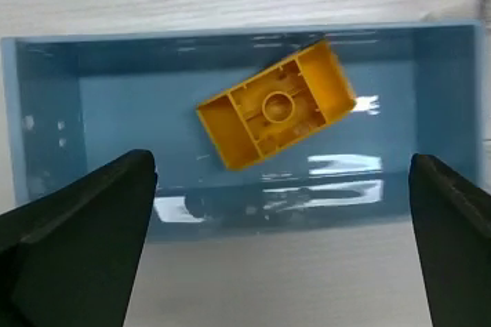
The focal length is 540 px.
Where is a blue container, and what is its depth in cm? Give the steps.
Location: (36, 130)
Edges: (9, 142), (481, 123)
Size in pixels = sqrt((481 - 9)^2 + (142 - 123)^2) = 472 px
True size: about 16.8 cm
Depth = focal length * true size / size in pixels = 540 * 16.8 / 472 = 19.2 cm
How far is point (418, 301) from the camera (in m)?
0.283
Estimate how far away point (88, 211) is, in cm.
10.6
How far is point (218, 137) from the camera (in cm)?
22.0
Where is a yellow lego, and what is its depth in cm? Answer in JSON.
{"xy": [277, 104], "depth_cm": 22.2}
